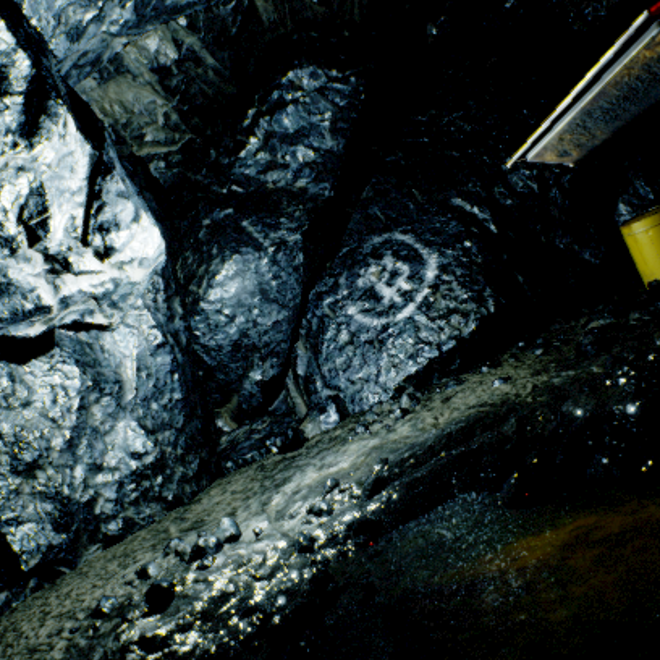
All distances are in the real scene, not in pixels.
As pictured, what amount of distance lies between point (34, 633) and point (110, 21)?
232 inches

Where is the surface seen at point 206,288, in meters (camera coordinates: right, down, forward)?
(-2.05, -0.68, 8.83)

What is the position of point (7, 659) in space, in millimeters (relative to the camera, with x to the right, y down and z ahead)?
(-2707, 2777, 4446)

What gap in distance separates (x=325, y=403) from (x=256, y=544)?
393 centimetres

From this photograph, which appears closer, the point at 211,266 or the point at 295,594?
the point at 295,594

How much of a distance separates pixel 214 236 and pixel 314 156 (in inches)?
90.3

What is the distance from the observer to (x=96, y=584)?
5.45 m

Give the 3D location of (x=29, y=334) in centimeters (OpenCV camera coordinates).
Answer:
(-260, 4, 466)

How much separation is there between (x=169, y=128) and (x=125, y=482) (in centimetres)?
559

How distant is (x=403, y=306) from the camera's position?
8994mm

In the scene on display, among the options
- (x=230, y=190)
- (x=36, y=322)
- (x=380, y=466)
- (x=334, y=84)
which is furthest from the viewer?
(x=230, y=190)

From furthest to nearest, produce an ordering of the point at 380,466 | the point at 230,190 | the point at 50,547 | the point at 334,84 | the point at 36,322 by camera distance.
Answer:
the point at 230,190
the point at 334,84
the point at 50,547
the point at 380,466
the point at 36,322

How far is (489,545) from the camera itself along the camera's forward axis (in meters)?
3.60

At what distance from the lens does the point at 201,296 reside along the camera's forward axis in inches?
349

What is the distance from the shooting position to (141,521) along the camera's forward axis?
7257mm

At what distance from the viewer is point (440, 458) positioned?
5.42m

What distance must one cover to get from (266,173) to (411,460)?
6.12 m

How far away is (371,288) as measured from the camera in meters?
9.43

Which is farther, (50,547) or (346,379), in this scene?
(346,379)

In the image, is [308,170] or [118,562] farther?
[308,170]

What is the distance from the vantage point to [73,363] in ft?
23.1

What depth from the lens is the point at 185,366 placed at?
8558 millimetres

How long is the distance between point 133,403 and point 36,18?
487 cm
